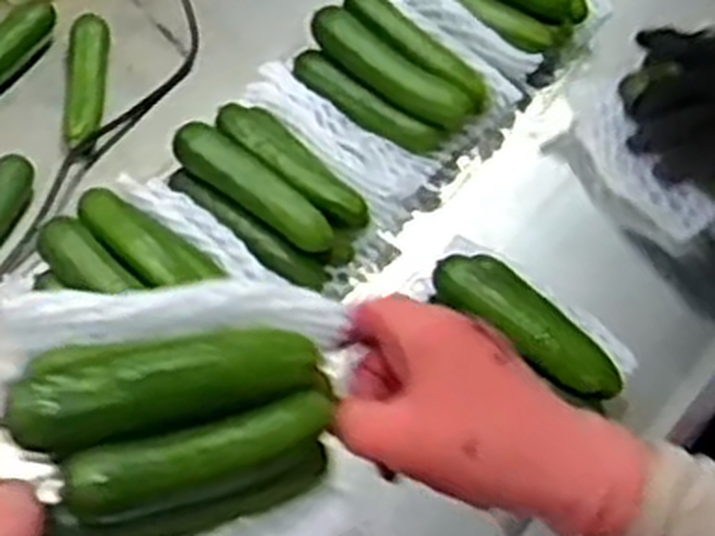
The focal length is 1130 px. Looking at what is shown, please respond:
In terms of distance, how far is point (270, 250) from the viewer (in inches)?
30.21

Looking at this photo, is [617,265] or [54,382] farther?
[617,265]

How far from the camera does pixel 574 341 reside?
2.411ft

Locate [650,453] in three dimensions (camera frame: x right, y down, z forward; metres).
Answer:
(0.122, 0.077, 0.480)

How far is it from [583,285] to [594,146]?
118mm

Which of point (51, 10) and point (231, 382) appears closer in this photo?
point (231, 382)

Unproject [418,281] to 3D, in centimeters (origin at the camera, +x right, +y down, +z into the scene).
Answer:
(4.3, 1.0, 82.2)

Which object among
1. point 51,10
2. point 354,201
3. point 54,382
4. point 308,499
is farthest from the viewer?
point 51,10

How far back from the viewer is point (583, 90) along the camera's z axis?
2.987 ft

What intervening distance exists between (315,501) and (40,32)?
1.638ft

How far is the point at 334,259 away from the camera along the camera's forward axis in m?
0.80

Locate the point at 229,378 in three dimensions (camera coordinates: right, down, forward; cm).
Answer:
(-5.3, 4.6, 46.6)

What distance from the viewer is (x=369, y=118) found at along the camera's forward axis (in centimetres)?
85.4

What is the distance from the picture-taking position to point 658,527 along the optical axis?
0.46 metres

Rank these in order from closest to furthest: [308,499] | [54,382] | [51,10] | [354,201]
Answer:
[54,382] < [308,499] < [354,201] < [51,10]

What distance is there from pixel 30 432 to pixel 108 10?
0.54 metres

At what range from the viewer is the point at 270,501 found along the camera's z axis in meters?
0.49

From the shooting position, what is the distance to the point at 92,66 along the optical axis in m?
0.85

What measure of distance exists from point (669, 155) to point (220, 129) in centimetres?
32.8

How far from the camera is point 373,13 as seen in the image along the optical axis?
2.811 ft

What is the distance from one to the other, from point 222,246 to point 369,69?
17.8 cm

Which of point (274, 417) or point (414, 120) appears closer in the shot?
point (274, 417)

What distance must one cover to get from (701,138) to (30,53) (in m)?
0.50
